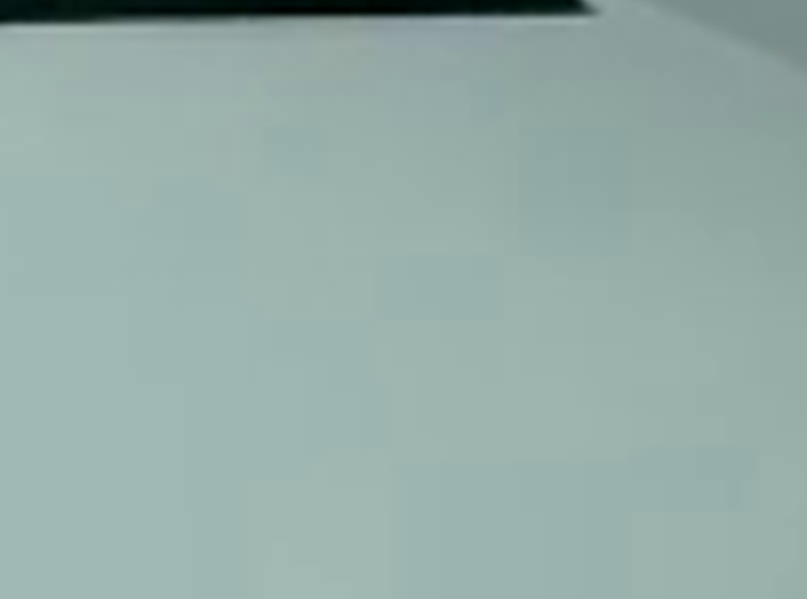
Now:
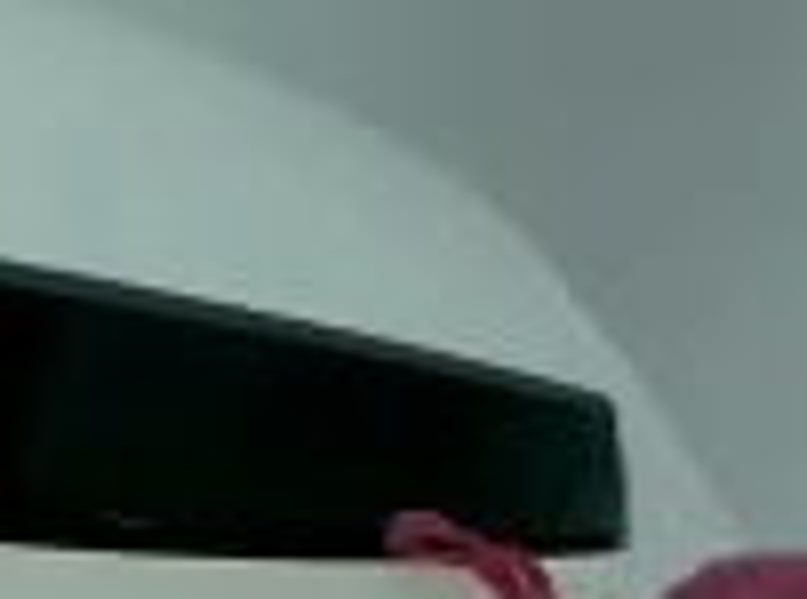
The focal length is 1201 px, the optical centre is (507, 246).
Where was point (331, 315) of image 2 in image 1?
out of view
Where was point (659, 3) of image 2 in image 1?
out of view
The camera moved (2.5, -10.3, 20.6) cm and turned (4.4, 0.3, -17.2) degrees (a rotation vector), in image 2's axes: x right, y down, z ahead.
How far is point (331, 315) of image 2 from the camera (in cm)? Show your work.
In image 1: out of view, so can't triangulate
Depth ≈ 25.9 cm
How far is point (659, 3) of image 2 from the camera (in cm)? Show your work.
In image 1: out of view, so can't triangulate
Depth ≈ 55.9 cm
